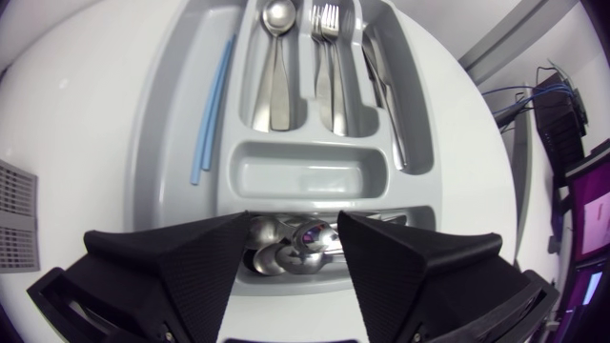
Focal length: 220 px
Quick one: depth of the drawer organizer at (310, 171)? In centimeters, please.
19.2
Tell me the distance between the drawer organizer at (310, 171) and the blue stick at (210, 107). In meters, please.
0.117
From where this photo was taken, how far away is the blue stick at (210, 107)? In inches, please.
7.9
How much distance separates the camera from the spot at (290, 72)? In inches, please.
8.9
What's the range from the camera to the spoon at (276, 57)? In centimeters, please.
23.0
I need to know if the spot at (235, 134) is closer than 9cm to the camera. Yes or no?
No.
